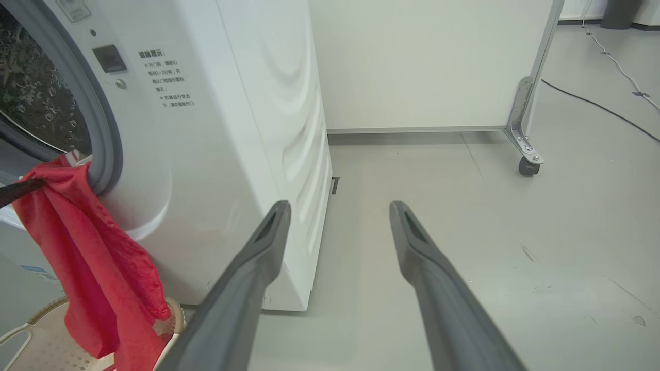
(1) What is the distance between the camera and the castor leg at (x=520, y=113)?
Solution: 29.7 in
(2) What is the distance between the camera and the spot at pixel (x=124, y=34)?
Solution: 7.1 in
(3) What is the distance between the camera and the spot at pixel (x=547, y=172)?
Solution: 27.7 in
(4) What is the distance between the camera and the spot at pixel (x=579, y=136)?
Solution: 32.3 in
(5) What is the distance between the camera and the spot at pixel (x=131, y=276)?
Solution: 14.1 in
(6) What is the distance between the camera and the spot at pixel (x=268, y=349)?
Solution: 18.1 in
